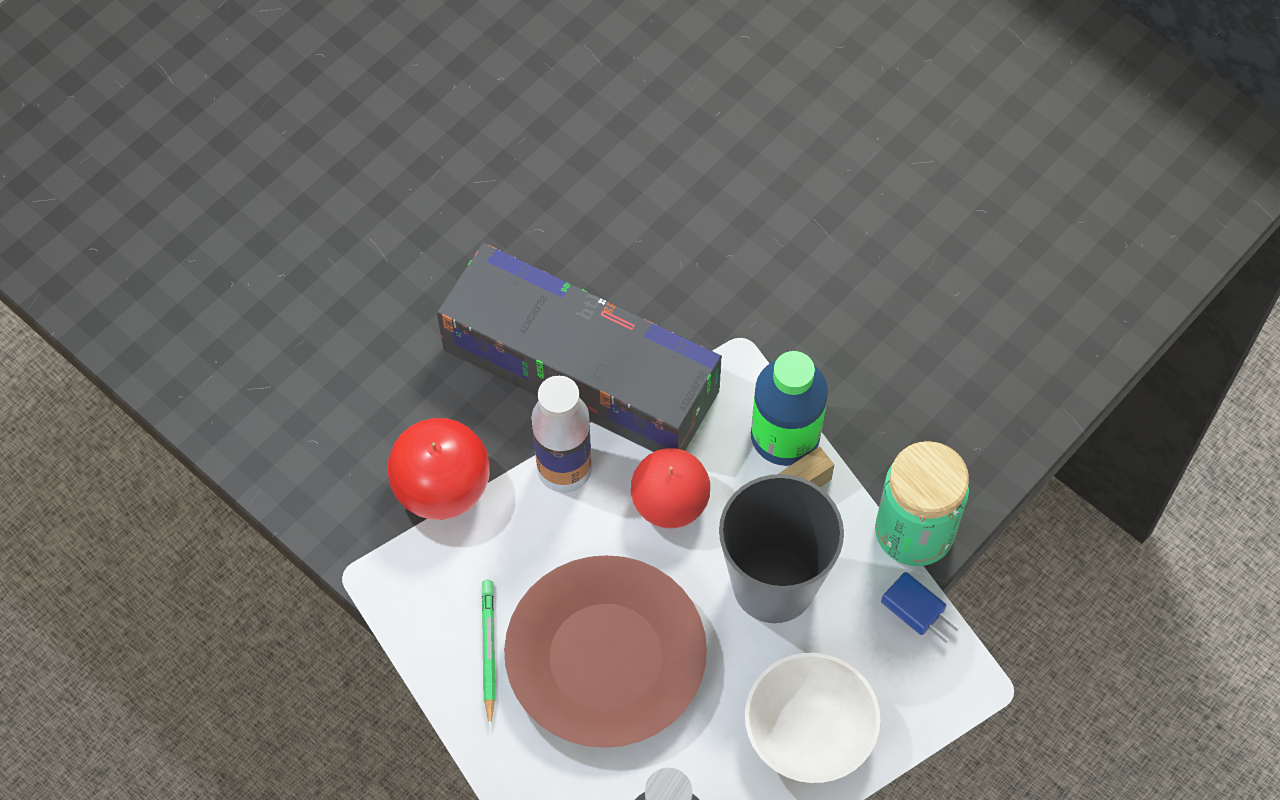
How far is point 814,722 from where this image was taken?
1648mm

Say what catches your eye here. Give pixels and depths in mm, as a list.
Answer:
- bottle (788, 409): 1666 mm
- jar (922, 503): 1613 mm

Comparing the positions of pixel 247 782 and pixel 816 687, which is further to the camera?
pixel 247 782

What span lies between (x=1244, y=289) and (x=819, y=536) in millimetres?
658

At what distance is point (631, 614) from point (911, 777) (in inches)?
36.10

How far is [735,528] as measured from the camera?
1.650 meters

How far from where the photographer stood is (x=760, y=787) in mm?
1631

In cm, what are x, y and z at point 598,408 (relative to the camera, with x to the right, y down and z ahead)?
(-3.2, 0.7, 173.0)

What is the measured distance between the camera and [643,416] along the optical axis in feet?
5.574

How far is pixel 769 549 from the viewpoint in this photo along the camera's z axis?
67.27 inches

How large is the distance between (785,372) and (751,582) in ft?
0.544

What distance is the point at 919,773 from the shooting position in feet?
8.230

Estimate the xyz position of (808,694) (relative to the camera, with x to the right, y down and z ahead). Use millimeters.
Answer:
(126, 220, 1658)

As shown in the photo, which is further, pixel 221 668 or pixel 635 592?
pixel 221 668

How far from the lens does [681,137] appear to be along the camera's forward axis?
1877mm

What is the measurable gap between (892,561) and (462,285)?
397mm

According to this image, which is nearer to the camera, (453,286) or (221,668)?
(453,286)

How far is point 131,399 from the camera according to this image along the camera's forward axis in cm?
177.1
